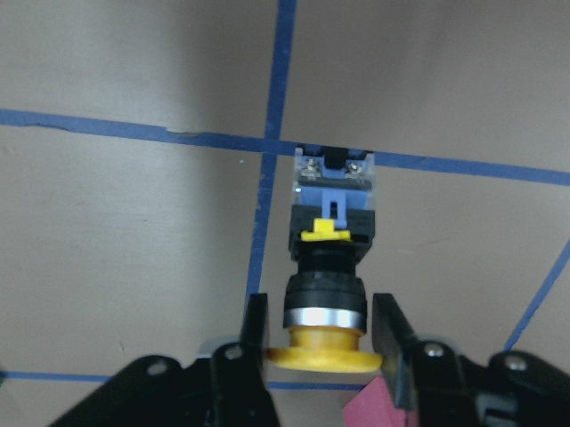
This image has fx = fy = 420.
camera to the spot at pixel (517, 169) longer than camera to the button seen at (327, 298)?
yes
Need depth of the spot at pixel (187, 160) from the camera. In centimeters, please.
around 26.3 cm
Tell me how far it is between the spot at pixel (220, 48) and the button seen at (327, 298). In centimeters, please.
around 16.0 cm
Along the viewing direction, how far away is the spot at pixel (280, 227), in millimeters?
around 294 mm
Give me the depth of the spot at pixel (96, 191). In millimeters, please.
around 270 mm
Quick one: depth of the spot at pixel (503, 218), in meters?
around 0.303 m
